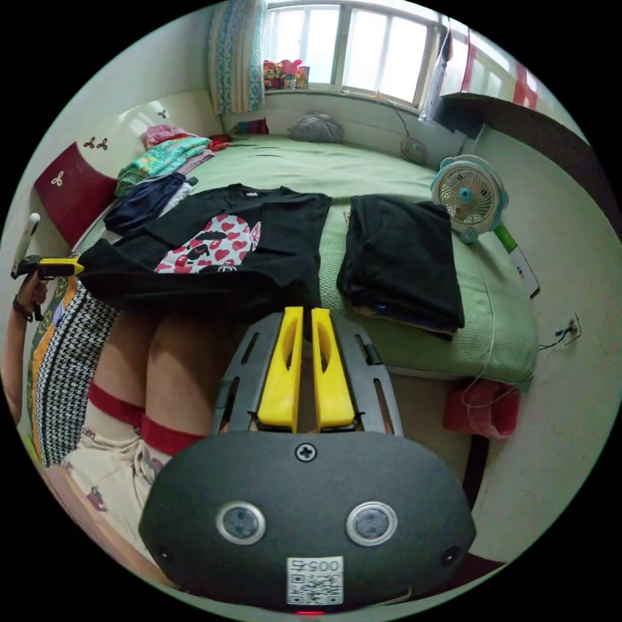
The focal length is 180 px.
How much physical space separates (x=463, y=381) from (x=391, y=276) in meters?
0.800

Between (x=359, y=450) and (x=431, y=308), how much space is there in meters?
0.317

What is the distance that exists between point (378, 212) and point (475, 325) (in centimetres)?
36.2

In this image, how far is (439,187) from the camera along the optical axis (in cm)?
46.0

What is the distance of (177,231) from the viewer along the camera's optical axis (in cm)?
42.2

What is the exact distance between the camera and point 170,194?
429 mm

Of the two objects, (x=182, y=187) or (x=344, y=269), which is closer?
(x=344, y=269)

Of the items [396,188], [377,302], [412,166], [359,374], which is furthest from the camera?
[412,166]

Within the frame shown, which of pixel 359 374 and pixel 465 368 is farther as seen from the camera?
pixel 465 368

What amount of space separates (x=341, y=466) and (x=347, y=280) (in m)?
0.291

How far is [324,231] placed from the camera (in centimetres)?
42.8

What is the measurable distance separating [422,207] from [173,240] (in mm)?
701

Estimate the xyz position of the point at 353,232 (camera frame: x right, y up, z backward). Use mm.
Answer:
(88, 179, -364)

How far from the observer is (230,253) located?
0.384 m

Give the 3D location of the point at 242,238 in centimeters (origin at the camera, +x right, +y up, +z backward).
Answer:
(-17.7, 19.5, -41.2)

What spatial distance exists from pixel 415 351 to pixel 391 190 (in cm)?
64.4

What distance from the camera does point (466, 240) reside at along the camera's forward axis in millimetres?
461

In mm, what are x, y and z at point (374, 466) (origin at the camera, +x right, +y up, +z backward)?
(18, -44, -40)

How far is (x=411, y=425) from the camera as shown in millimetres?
647

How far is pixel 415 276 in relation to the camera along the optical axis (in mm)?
294

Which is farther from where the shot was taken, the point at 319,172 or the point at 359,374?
the point at 319,172

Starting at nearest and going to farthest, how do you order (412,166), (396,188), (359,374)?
(359,374)
(396,188)
(412,166)

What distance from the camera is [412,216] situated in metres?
0.362
